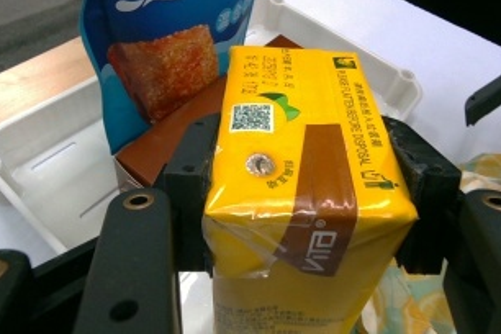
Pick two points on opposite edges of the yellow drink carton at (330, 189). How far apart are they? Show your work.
True span ≈ 4.2 cm
Opposite edges: (212, 189), (406, 189)
Apparent span = 406 - 212 = 194 px
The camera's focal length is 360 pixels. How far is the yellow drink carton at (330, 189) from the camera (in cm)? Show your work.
Depth = focal length * true span / apparent span = 360 * 4.2 / 194 = 7.8 cm
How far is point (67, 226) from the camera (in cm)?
23.4
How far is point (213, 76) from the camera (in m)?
0.268
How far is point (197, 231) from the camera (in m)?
0.078
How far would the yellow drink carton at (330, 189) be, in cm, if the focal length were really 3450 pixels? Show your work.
Depth = focal length * true span / apparent span = 3450 * 4.2 / 194 = 74.7 cm
